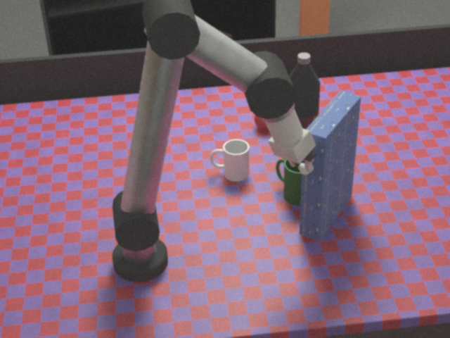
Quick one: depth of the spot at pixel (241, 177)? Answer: 2.10 m
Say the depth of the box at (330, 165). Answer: 1.81 m
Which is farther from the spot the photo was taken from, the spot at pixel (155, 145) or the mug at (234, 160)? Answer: the mug at (234, 160)
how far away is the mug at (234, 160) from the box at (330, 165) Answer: 0.33 m
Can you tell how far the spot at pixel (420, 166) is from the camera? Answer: 2.13 m
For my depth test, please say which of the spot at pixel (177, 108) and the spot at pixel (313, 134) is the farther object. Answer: the spot at pixel (177, 108)
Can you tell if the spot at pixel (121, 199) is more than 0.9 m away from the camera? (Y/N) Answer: Y
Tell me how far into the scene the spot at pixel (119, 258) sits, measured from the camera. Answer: 1.83 m
